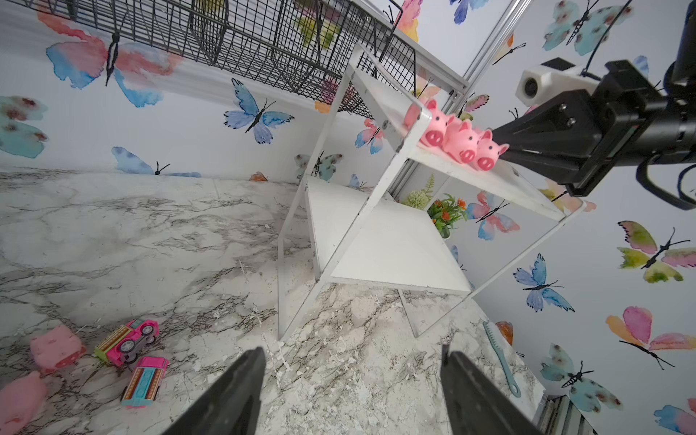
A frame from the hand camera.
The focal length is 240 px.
With respect to the gripper, is the pink pig located at 489,150 located on the left or on the right?
(1) left (2) right
(2) right

How far forward must the end effector still travel before its fingertips draw even with the pink pig located at 489,150?
(1) 101 mm (2) 156 mm (3) 239 mm
(2) 156 mm

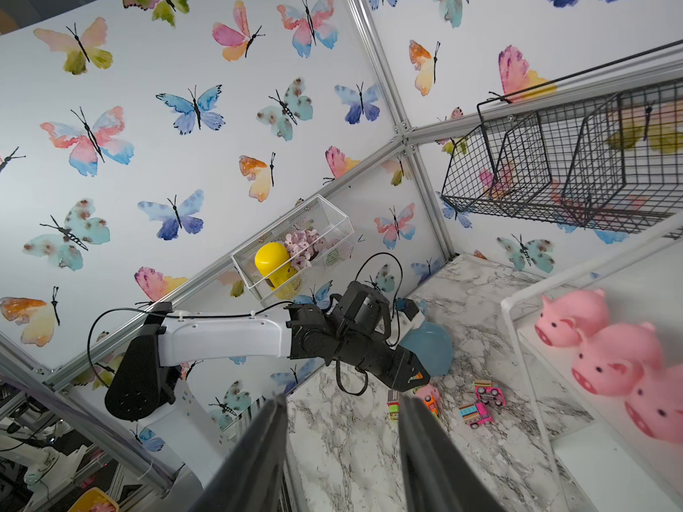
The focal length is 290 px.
With respect to the gripper, is the pig located at 578,312 located on the left or on the right?
(1) right (2) left
(1) right

How far forward must the end effector still travel before its fingertips draw even with the pig located at 578,312?
(1) 404 mm (2) 203 mm (3) 102 mm
(3) 102 mm

